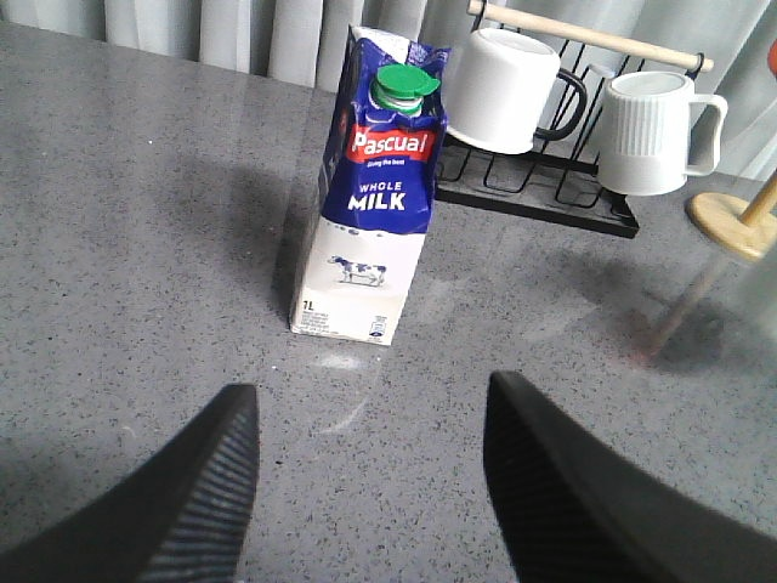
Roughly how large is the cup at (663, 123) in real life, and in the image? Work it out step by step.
Physical size ≈ 11.3 cm
Opposite edges: (658, 193), (667, 72)
Size in pixels = √((667 - 658)² + (193 - 72)²) = 121 px
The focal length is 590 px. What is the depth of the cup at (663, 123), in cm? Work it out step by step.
Depth = focal length · physical size / size in pixels = 590 · 11.3 / 121 = 55.1 cm
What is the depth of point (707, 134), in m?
0.557
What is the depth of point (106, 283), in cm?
41.9
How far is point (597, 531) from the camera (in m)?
0.071
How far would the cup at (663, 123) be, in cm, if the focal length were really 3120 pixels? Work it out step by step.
Depth = focal length · physical size / size in pixels = 3120 · 11.3 / 121 = 291.4 cm
